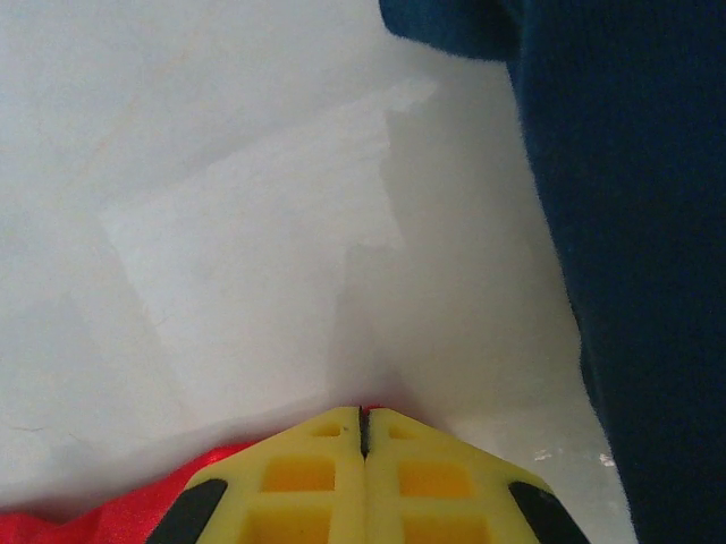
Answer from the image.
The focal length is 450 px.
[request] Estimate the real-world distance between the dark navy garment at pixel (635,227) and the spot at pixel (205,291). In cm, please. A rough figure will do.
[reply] 8
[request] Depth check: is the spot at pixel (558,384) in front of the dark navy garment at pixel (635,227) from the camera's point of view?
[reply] no
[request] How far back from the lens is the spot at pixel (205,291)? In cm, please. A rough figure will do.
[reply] 10
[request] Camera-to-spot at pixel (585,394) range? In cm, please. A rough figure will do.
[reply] 9
